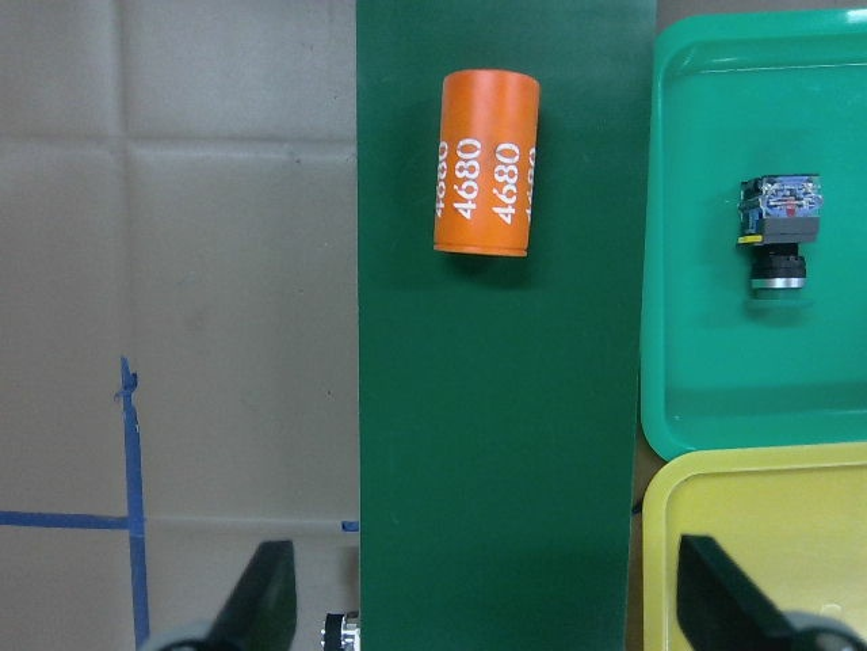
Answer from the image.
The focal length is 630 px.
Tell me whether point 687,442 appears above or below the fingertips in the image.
Above.
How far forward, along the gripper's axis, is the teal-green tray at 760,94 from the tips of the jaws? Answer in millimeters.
Roughly 235 mm.
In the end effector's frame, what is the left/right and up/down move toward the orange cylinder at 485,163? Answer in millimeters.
Right: 10 mm, up: 121 mm.
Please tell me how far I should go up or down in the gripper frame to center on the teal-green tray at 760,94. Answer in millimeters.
Up: 178 mm.
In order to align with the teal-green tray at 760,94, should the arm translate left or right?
Right.
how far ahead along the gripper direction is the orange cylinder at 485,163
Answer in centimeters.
Roughly 14.1 cm.
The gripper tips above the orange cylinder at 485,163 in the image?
No.
